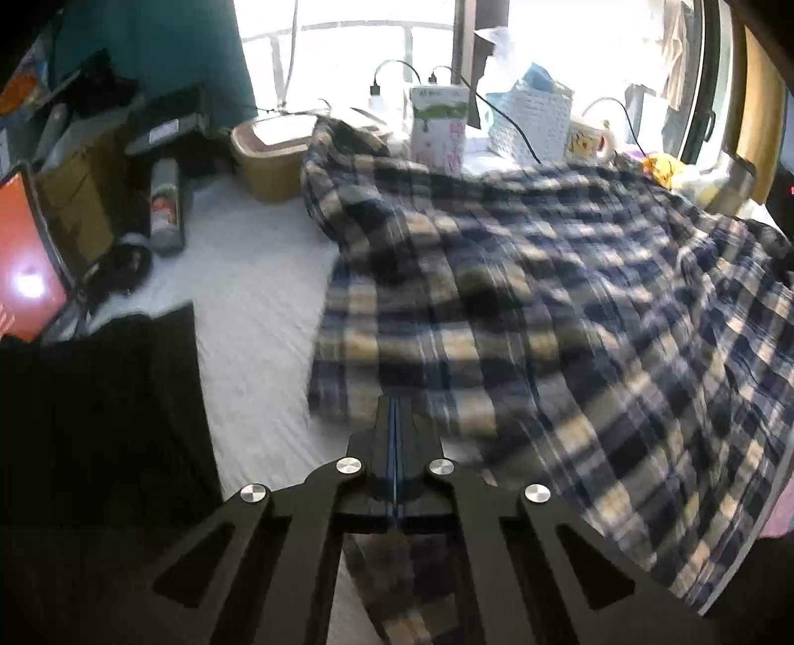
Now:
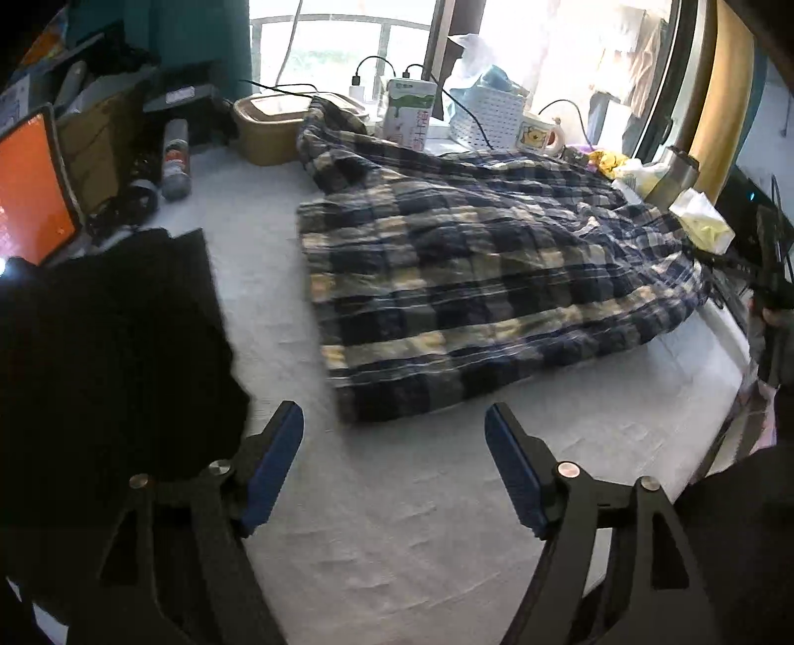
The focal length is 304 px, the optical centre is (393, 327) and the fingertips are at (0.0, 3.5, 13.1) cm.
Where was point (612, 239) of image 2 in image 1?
[702, 283]
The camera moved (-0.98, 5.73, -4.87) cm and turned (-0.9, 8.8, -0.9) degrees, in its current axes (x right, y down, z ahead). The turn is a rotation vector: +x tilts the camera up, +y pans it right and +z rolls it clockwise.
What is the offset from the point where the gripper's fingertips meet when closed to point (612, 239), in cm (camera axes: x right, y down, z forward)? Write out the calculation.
Match in image 1: (702, 283)
Lens distortion: too large to triangulate
Depth by eye ≈ 22.5 cm
Right of the camera ≈ 20.8 cm
Down from the camera ≈ -8.3 cm
Offset = (right, down, depth) - fingertips = (20.8, -8.3, 22.5) - (0.0, 3.5, 13.1) = (20.8, -11.8, 9.4) cm
Between the fingers? no
